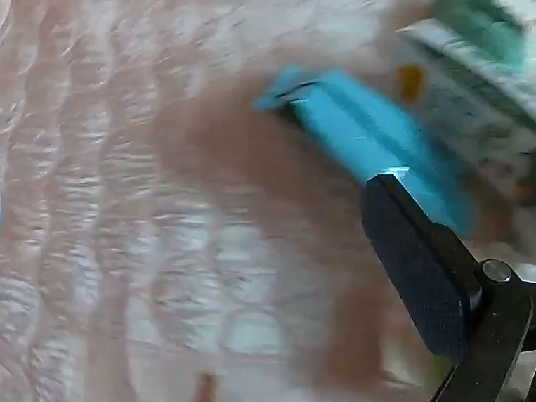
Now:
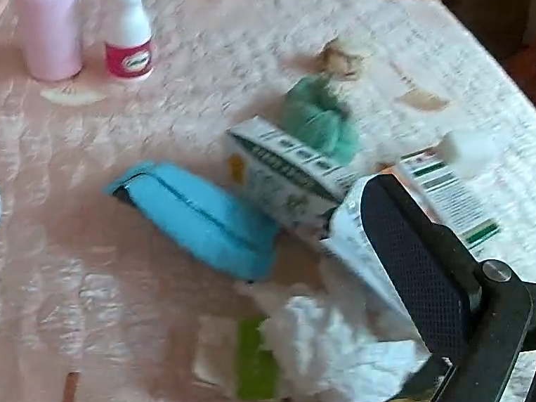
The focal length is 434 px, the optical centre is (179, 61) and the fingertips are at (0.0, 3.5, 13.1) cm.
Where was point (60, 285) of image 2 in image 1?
[183, 243]
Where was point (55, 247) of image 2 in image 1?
[173, 186]
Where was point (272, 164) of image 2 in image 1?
[468, 82]
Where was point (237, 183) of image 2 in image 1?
[410, 102]
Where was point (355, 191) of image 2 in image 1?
out of view
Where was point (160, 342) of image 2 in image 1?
[327, 325]
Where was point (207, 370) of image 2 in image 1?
[402, 366]
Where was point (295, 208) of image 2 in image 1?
[490, 141]
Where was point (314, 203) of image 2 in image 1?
[519, 136]
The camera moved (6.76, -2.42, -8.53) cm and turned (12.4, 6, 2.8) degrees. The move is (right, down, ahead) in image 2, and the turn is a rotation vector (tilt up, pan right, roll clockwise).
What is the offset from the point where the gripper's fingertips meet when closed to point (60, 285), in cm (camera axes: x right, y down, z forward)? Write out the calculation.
In image 1: (183, 243)
Lens distortion: too large to triangulate
Depth ~ 25.2 cm
Right of the camera ~ -7.9 cm
Down from the camera ~ 14.9 cm
From the fingertips = (right, down, depth) - fingertips = (-7.9, 14.9, 25.2) - (0.0, 3.5, 13.1) = (-7.9, 11.4, 12.1) cm
Between the fingers? no
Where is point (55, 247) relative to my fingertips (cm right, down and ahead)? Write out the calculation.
In image 1: (173, 186)
Lens distortion: too large to triangulate
Depth ~ 27.8 cm
Right of the camera ~ -8.8 cm
Down from the camera ~ 13.2 cm
From the fingertips = (right, down, depth) - fingertips = (-8.8, 13.2, 27.8) - (0.0, 3.5, 13.1) = (-8.8, 9.7, 14.7) cm
Between the fingers? no
